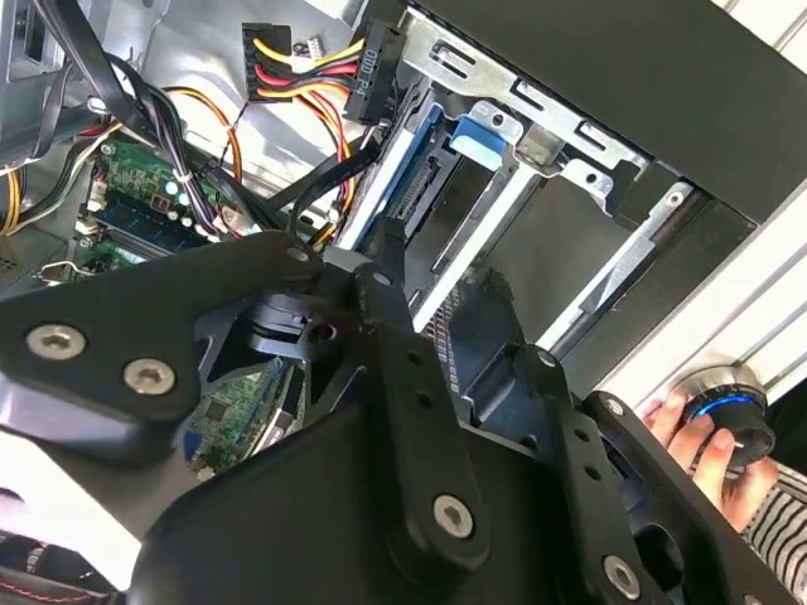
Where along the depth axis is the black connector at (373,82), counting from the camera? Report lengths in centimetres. Roughly 12.4 cm
